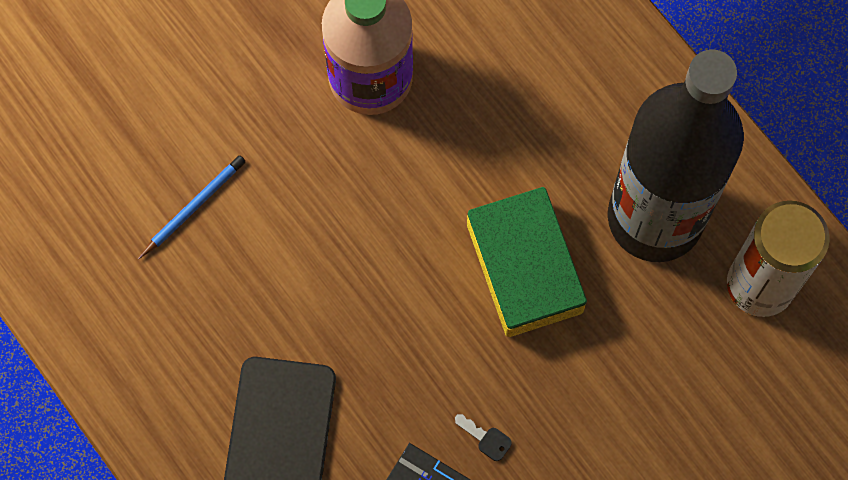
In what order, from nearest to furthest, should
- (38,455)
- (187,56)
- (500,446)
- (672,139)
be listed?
(672,139), (500,446), (187,56), (38,455)

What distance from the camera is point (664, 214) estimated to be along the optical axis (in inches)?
52.93

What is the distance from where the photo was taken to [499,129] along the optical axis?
1.49m

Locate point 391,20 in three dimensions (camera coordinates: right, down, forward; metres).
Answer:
(-0.024, -0.161, 1.384)

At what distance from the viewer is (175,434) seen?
1420 millimetres

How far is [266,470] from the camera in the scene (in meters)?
1.40

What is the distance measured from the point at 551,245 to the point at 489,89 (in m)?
0.15

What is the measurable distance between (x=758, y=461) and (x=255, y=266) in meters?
0.41

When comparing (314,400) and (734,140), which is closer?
(734,140)

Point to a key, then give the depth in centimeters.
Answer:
[486, 438], 141.5 centimeters

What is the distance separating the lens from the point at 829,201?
220.7 cm

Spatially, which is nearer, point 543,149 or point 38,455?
point 543,149

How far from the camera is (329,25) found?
4.579 feet

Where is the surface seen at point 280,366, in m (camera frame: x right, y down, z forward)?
(-0.109, 0.096, 1.427)

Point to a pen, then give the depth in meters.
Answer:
[194,204], 1.464 meters

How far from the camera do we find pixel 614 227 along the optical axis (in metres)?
1.45

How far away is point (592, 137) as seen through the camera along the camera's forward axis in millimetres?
1488

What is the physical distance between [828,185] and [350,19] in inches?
39.31

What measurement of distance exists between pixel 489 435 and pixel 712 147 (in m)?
0.30
